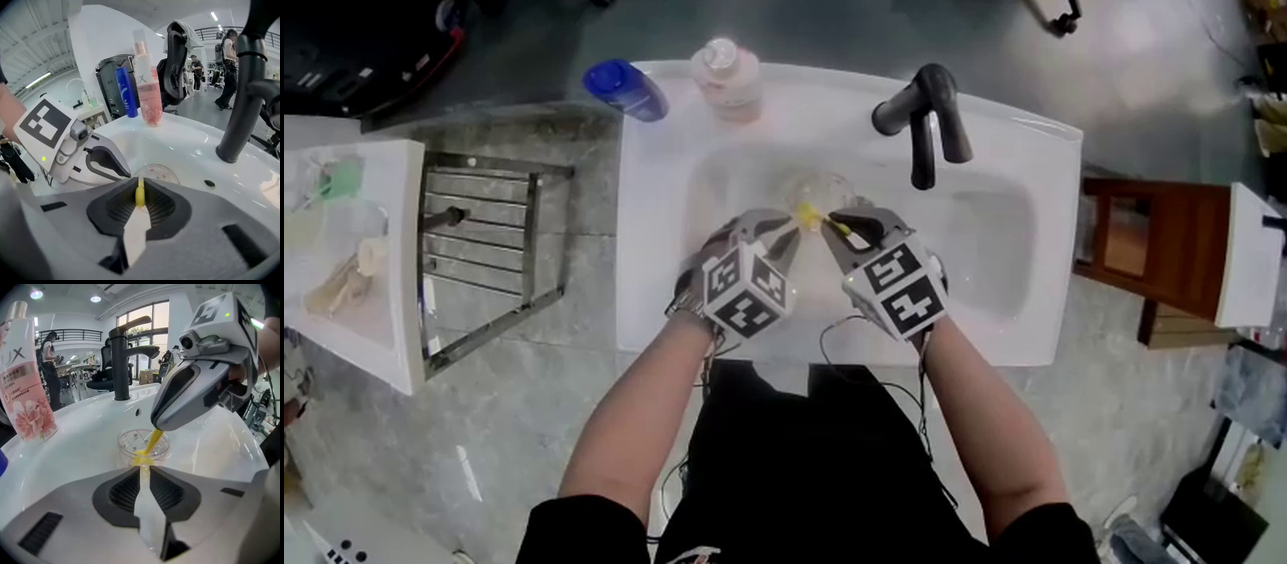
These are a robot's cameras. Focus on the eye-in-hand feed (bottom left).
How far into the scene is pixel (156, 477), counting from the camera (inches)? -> That's 3.4 inches.
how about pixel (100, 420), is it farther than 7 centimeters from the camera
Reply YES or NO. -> YES.
